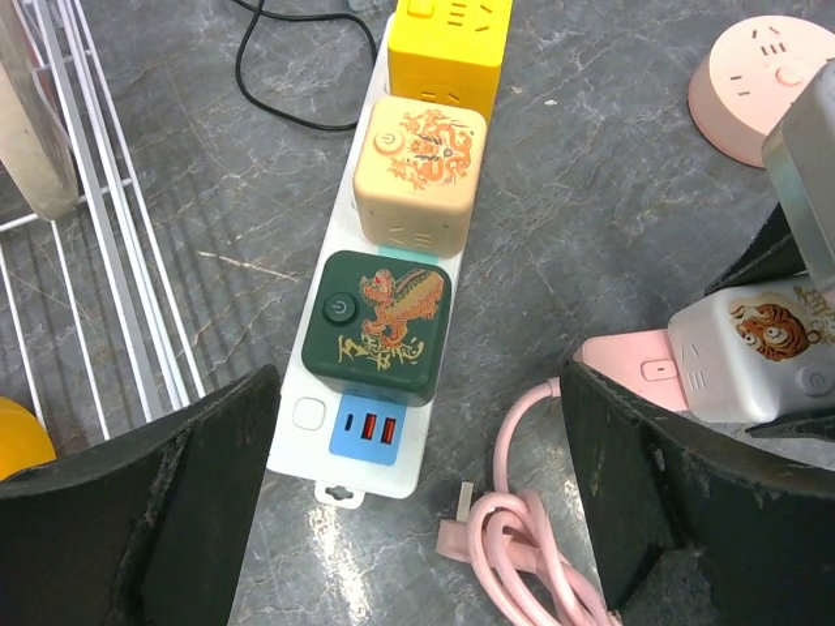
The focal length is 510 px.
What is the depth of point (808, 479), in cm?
6.9
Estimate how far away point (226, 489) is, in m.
0.110
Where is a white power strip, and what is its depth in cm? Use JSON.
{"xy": [303, 431], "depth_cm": 25.7}
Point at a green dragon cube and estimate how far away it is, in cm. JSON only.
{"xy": [379, 326], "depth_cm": 21.3}
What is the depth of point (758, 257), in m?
0.199
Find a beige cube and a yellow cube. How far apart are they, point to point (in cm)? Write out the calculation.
Beige cube: pixel (420, 163), depth ≈ 23.5 cm
Yellow cube: pixel (450, 46), depth ≈ 25.5 cm
Offset in the image plane ≈ 6.7 cm
Depth offset = 25.5 − 23.5 = 2.0 cm
Distance = √(offset in the image plane² + depth offset²) = √(6.7² + 2.0²) = 7.0 cm
